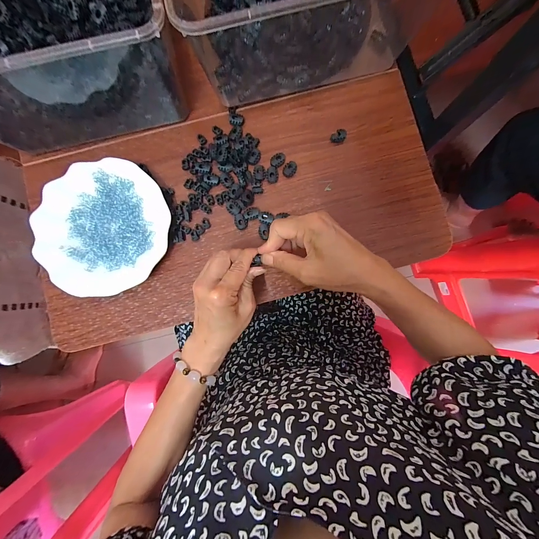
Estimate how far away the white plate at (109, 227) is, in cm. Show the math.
Endpoints: (29, 223), (170, 223)
True span ≈ 20.0 cm
Apparent span = 170 - 29 = 141 px
Focal length ≈ 250 px
Depth = focal length · true span / apparent span = 250 · 20.0 / 141 = 35.5 cm
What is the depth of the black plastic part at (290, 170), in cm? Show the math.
Endpoints: (289, 161), (289, 178)
True span ≈ 2.5 cm
Apparent span = 178 - 161 = 17 px
Depth = focal length · true span / apparent span = 250 · 2.5 / 17 = 36.8 cm
